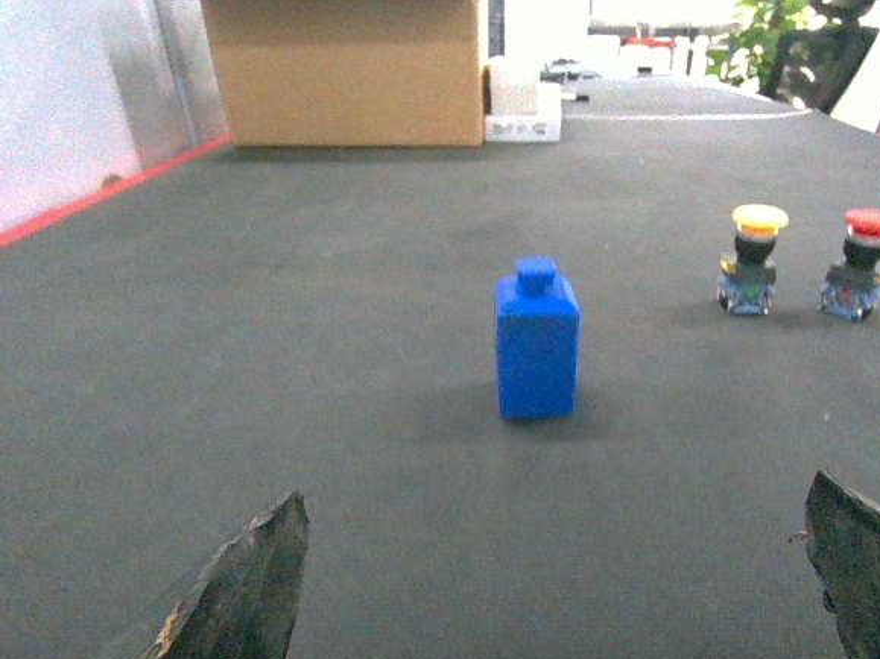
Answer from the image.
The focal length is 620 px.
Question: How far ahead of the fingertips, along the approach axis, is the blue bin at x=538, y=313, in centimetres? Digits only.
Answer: 23.7

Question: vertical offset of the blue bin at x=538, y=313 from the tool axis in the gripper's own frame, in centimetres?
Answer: 7.3 down

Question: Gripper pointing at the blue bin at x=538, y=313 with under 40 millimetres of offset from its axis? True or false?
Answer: False.

